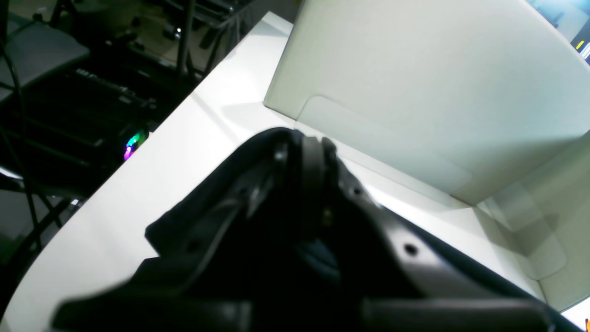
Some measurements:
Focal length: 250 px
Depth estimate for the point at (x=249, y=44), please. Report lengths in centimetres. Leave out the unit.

93.6

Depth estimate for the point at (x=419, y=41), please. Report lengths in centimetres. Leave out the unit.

51.4

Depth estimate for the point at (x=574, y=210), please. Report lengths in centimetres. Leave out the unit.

66.5

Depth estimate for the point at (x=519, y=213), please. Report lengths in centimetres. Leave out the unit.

79.9

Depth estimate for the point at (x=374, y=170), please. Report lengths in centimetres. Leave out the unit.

70.6

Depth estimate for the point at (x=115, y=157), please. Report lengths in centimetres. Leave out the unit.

73.2

